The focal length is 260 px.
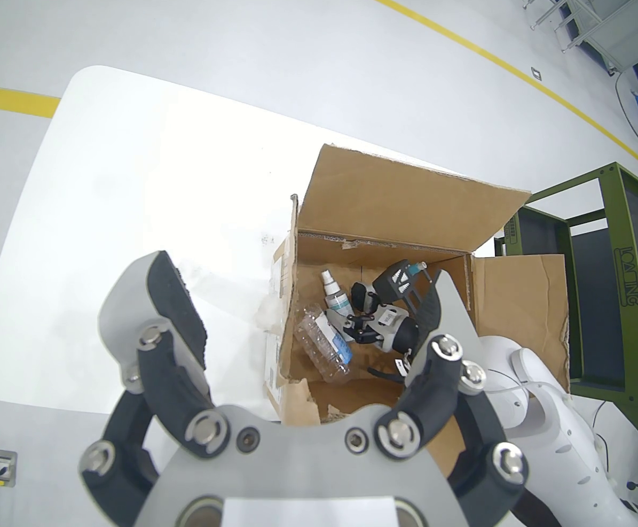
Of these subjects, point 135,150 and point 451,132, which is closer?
point 135,150

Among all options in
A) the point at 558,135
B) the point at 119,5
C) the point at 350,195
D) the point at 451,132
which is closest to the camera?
the point at 350,195

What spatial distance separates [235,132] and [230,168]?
79 mm

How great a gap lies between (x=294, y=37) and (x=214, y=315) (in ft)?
5.209

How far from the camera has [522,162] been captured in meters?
1.829

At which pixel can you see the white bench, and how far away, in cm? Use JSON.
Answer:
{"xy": [131, 190], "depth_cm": 41.0}

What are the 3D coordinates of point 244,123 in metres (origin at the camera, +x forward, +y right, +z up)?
(0.498, -0.150, 0.284)

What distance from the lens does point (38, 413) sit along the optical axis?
0.360 meters

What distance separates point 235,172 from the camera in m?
0.477

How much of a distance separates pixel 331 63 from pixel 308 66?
0.144 meters

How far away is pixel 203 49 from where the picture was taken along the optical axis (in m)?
1.118

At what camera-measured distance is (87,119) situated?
398 mm

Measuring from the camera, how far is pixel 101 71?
0.417 m

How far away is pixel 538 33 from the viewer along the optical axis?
2.367 metres

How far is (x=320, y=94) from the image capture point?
4.301 ft

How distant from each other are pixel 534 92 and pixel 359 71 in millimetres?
1778

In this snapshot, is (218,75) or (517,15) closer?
(218,75)

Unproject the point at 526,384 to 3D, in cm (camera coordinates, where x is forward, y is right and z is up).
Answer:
(28.2, 23.1, -13.5)
